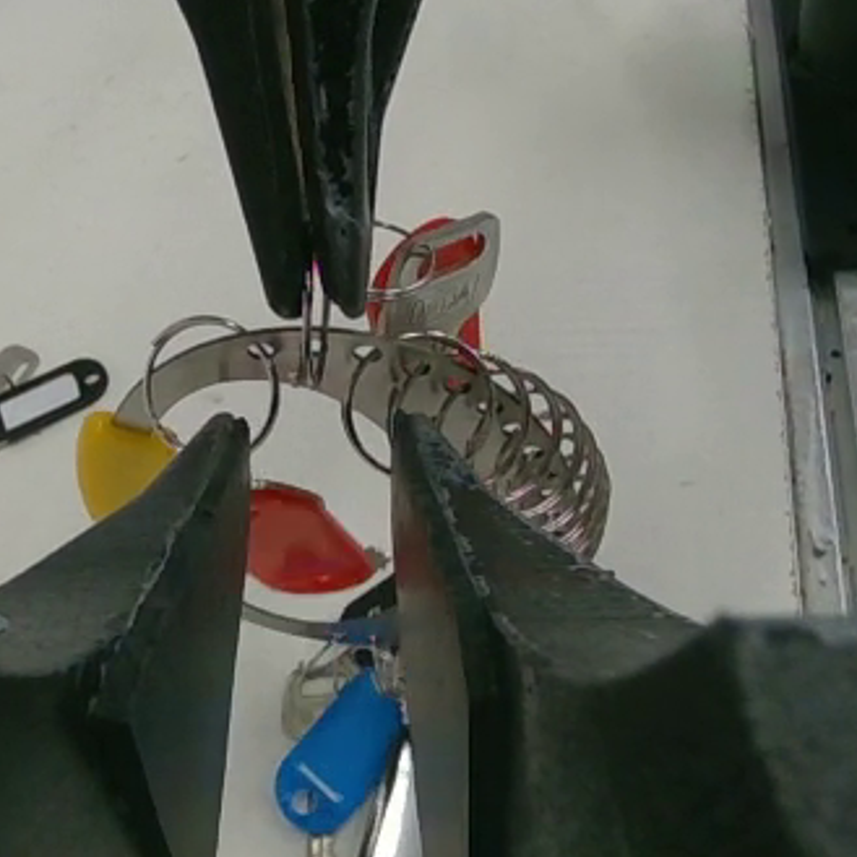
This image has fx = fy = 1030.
The distance between the lens and the red tag located at (464, 251) is 0.164 m.
The breadth of the blue tag located at (332, 772) is about 0.021 m.
At its longest, the blue tag located at (332, 772) measures roughly 0.040 m.
Measured from the camera, the black-tagged key located at (66, 392) is 0.379 m away.
From the black-tagged key located at (66, 392) to the red tag located at (464, 251) it is 0.248 m.
